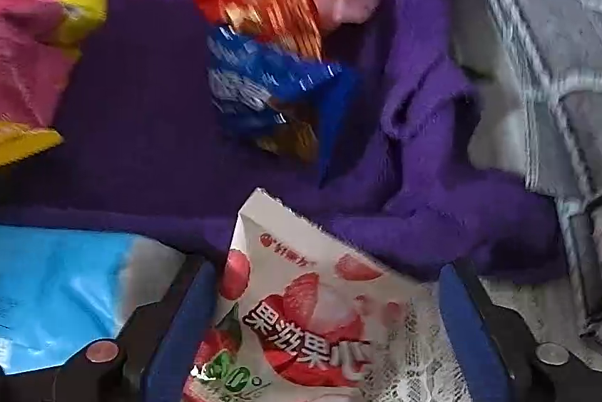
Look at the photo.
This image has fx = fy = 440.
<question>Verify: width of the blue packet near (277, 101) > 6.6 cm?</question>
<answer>No.</answer>
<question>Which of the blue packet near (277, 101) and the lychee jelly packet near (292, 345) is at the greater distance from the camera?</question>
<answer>The blue packet.</answer>
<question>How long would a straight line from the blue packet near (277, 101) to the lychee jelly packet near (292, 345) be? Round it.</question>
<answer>Approx. 8 cm.</answer>
